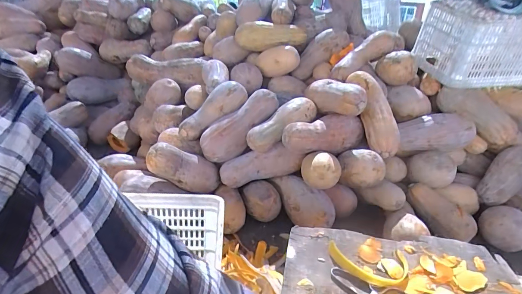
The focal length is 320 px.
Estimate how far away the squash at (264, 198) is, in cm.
129.9
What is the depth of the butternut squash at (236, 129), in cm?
129.6
